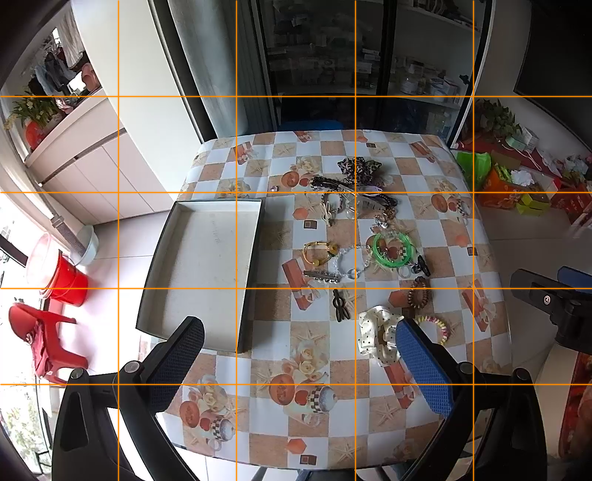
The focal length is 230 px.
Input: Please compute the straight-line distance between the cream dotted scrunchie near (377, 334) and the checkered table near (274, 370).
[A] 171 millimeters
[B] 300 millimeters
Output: A
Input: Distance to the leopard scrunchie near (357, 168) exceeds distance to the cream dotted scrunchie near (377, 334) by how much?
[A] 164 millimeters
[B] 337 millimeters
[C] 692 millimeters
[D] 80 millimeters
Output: A
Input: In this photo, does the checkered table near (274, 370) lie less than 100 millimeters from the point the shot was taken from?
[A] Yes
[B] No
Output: B
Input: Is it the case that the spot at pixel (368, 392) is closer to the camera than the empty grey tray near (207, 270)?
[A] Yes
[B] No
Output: A
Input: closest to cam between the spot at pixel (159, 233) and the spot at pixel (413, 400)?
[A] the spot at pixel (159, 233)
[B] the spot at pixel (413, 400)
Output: B
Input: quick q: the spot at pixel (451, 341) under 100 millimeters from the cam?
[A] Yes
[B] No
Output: B
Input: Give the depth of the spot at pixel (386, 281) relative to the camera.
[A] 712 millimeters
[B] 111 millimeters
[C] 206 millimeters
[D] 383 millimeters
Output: D
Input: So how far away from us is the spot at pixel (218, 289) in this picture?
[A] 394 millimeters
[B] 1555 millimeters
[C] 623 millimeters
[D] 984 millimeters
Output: A
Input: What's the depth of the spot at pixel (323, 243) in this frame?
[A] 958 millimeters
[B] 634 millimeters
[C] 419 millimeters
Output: C
